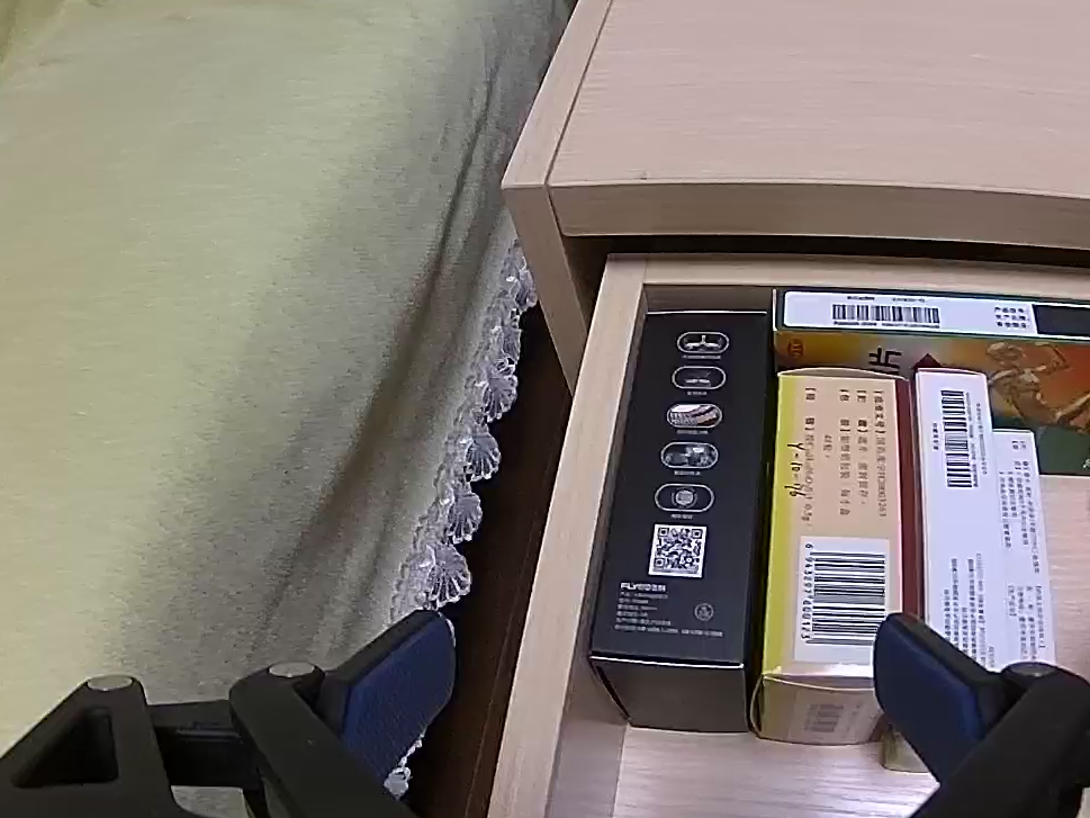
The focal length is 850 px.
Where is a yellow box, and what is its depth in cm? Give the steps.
Location: (831, 550)
Edge pixels: (769, 551), (915, 563)
Span in the image = sqrt((915 - 769)**2 + (563 - 551)**2) = 146 px
True span ~ 4.1 cm
Depth = focal length * true span / span in the image = 850 * 4.1 / 146 = 23.9 cm
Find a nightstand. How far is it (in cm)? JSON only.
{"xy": [944, 69], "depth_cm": 30.6}
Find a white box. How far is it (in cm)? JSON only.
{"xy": [981, 508], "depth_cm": 24.0}
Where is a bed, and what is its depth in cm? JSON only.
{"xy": [98, 203], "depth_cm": 41.7}
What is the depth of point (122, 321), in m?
0.355
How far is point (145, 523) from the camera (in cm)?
30.6
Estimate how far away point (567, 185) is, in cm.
27.8
